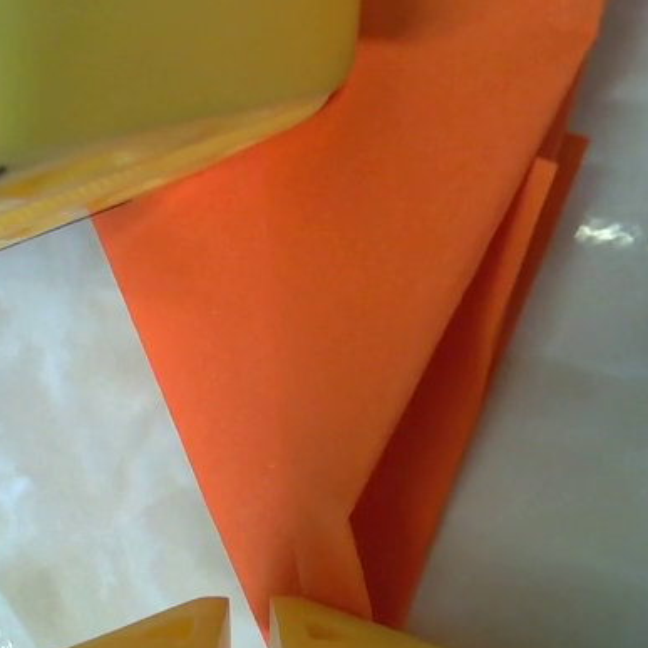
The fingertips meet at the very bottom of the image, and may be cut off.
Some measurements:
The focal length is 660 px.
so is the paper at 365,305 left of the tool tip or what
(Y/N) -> N
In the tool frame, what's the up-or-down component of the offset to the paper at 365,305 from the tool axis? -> up 0.046 metres
